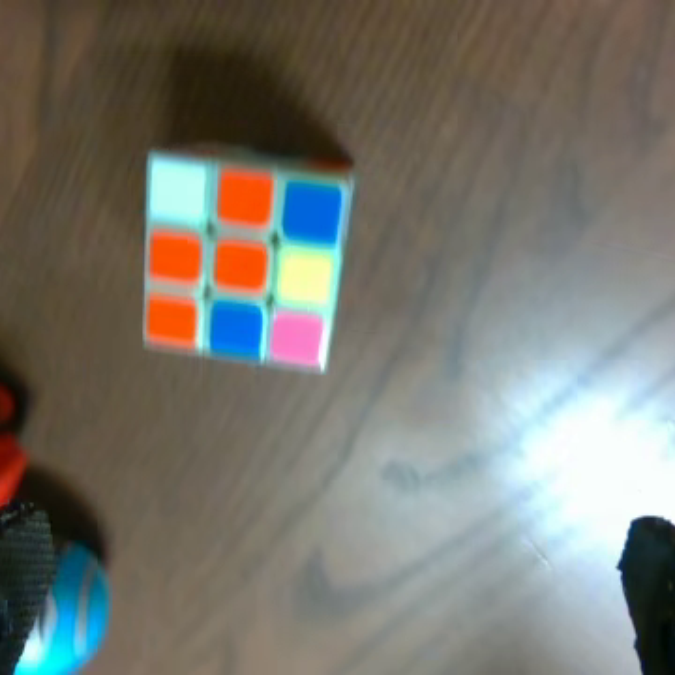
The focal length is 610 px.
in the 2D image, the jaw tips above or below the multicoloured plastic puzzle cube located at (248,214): Below
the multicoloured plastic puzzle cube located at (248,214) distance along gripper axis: 9.3 centimeters
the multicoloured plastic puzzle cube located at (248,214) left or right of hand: Left
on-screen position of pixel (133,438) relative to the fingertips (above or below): Above
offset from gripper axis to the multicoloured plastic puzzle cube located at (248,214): Left: 2.3 centimeters / up: 3.2 centimeters
